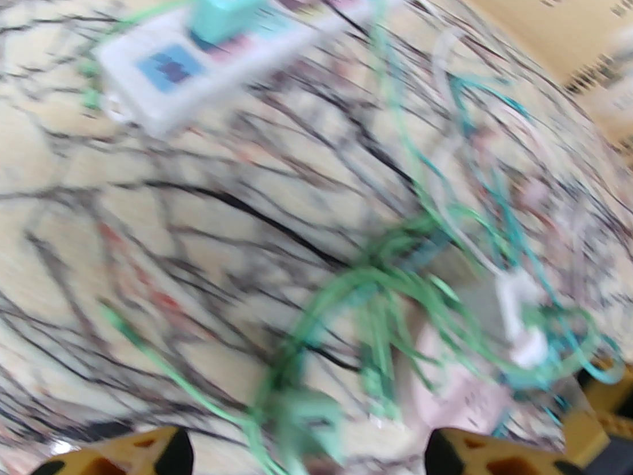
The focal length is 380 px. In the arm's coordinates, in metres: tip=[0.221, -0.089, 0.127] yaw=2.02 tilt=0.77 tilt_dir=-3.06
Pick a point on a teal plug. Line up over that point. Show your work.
Teal plug: pixel (225, 6)
Spot straight below the gripper: (220, 389)
Error right in the picture ≈ -0.026 m
Error up in the picture ≈ 0.198 m
Picture right, in the arm's axes = (cos(yaw), sin(yaw)) = (cos(2.02), sin(2.02)) = (-0.434, 0.901)
Picture up, in the arm's axes = (-sin(yaw), cos(yaw)) = (-0.901, -0.434)
Move = error right * picture right + error up * picture up = -0.026 * (-0.434, 0.901) + 0.198 * (-0.901, -0.434) = (-0.167, -0.109) m
Goal = tip + move = (0.221, -0.089) + (-0.167, -0.109) = (0.054, -0.198) m
Length of the move = sqrt((-0.167)^2 + (-0.109)^2) = 0.199 m
Lined up already (within 0.02 m)? 0.199 >= 0.02, so no
